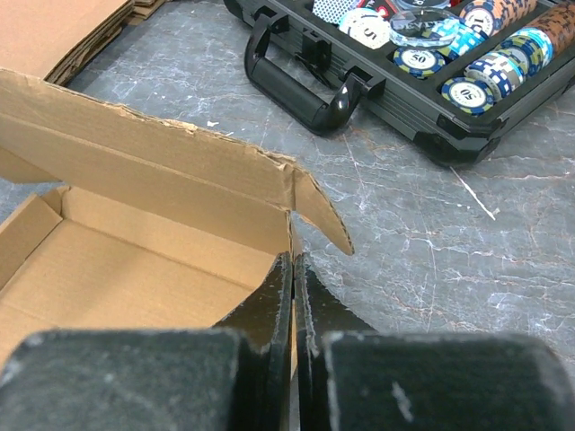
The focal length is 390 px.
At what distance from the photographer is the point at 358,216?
0.30 m

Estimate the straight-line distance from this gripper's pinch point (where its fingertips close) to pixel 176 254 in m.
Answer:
0.15

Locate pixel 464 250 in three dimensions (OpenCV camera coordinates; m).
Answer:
(0.130, 0.026, 0.280)

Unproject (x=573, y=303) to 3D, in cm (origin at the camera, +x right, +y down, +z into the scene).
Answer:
(19.4, 6.0, 25.5)

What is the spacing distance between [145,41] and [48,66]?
0.361 feet

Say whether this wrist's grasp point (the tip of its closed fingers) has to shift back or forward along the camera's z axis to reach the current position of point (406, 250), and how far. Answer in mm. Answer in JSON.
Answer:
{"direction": "forward", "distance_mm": 133}

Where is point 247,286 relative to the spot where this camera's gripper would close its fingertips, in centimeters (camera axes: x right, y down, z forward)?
(-3.0, 3.1, 11.6)

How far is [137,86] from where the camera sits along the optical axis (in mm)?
395

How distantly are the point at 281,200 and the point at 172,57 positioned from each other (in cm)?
34.3

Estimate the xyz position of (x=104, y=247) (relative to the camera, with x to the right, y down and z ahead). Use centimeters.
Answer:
(-13.2, 2.3, 28.4)

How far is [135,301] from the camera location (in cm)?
26.4

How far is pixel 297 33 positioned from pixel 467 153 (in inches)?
7.39

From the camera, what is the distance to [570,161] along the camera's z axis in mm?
322

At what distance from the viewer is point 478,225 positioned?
29.1cm

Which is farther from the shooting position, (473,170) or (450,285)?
(473,170)

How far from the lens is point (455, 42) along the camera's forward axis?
319 mm

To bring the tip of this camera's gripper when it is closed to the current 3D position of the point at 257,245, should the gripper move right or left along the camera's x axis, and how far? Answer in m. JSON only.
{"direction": "left", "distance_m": 0.020}

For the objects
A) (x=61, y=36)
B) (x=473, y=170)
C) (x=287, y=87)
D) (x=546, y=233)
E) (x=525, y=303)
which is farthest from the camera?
(x=61, y=36)

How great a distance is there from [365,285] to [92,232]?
20.3cm

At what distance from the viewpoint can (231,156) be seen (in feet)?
0.42

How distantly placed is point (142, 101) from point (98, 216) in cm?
14.7

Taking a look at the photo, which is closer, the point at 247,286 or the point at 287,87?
the point at 247,286

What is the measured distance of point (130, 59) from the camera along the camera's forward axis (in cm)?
42.0

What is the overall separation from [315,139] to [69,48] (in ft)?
0.84

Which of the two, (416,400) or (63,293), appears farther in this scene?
(63,293)

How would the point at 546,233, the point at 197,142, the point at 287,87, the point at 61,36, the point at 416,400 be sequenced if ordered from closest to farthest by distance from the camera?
the point at 416,400, the point at 197,142, the point at 546,233, the point at 287,87, the point at 61,36

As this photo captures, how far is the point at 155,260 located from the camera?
278 mm
